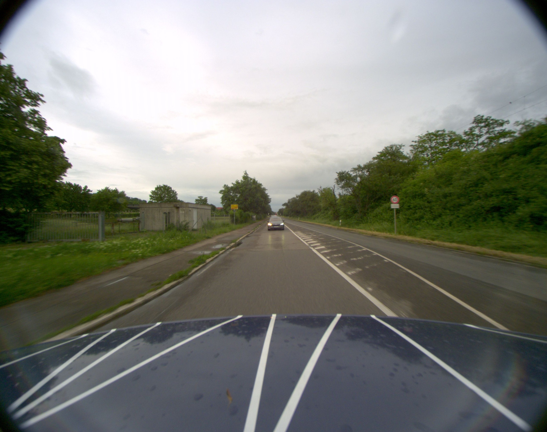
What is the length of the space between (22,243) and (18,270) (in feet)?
34.9

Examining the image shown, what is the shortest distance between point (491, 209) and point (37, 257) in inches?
838

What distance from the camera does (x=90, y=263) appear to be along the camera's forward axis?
5791 millimetres

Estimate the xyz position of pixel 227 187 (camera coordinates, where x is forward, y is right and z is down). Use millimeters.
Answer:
(36860, -9100, -5853)

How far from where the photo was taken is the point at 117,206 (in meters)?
62.4

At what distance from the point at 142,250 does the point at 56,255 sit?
2.68 meters

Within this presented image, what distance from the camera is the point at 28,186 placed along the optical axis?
11.1 meters

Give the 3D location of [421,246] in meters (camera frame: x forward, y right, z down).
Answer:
(9.86, 7.52, 1.45)

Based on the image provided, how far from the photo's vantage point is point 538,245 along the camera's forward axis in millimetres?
7298

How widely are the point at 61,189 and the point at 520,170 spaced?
2866 centimetres

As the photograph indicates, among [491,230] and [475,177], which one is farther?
[475,177]

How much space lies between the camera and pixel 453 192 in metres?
13.9

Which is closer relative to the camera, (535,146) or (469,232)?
(469,232)

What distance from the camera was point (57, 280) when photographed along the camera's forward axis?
4420 millimetres

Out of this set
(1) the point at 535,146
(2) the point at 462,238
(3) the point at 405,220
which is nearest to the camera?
(2) the point at 462,238

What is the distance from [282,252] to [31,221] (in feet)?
51.0

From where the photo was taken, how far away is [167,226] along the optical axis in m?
22.6

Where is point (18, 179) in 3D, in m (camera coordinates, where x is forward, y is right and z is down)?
(10.48, -13.99, -2.10)

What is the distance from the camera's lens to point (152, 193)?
7874cm

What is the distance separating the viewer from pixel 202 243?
1160 centimetres

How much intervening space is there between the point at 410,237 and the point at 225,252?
11.4 meters

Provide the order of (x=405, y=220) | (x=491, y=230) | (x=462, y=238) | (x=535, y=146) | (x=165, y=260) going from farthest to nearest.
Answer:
(x=405, y=220) → (x=535, y=146) → (x=462, y=238) → (x=491, y=230) → (x=165, y=260)

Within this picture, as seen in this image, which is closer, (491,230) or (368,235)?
(491,230)
